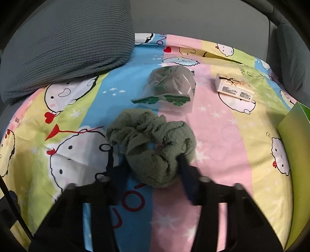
Give an estimate of the distance between the cartoon-print bedsheet at pixel <232, 147> and the small beige box at pixel <234, 87>. Measure in inches. No need to be exact. Don't use digits.
Four inches
Report the depth value at the small beige box at pixel <234, 87>. Measure in inches. No need to be exact. Don't use digits.
Six inches
Please give distance of the surface at <133, 40> from the surface at <200, 92>. Measure in inches. No need to be exact. Don't use digits.
Nine inches
What's farther from the viewpoint: the surface at <114, 87> or the cartoon-print bedsheet at pixel <232, 147>?
The surface at <114, 87>
So how far away from us is the surface at <200, 92> in this picture in inches? No need to be exact. Don't use digits.
Eight inches
For this image, is the camera closer to the surface at <141, 190> or not, when compared with the surface at <132, 80>? Answer yes or no.
Yes
So how far away from us is the surface at <119, 156> in this picture in inches? No need to be exact. Don't use digits.
Five inches
